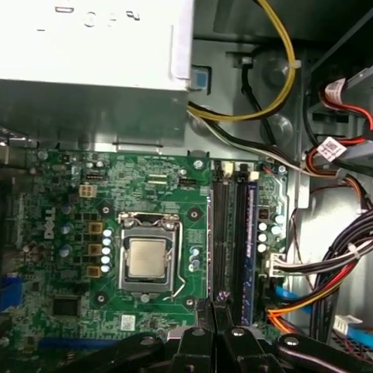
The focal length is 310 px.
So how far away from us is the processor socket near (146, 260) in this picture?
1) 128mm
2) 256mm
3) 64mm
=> 2) 256mm
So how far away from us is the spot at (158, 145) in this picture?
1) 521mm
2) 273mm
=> 2) 273mm
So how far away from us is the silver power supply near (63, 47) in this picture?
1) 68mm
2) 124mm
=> 2) 124mm
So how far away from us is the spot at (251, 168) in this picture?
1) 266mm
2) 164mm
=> 1) 266mm
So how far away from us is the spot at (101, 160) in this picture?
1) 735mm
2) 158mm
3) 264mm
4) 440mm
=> 3) 264mm
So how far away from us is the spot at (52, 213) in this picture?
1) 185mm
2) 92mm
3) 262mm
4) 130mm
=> 3) 262mm
